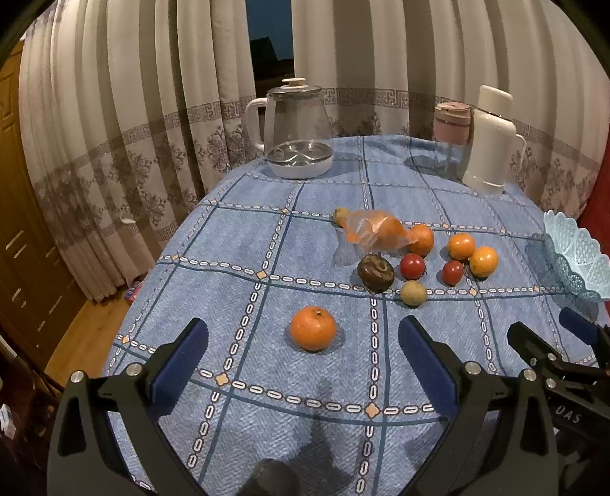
Would you say the lone orange at pixel [313, 328] sits under 9 cm away from the camera? -> no
Pixel [281, 315] is how far from the camera? -> It's 23 cm away.
How far away does the table at pixel [236, 244] sit from the point where this was shot? -> Roughly 31 cm.
Could you tell me how far apart pixel [218, 434] and the table at pixel [236, 244] really are? -> Somewhere around 23 cm.
I want to know how far pixel [218, 434] is from the camera. -> It's about 13 cm away.
Which has more distance from the camera: pixel [418, 107] or pixel [383, 196]? -> Looks like pixel [418, 107].
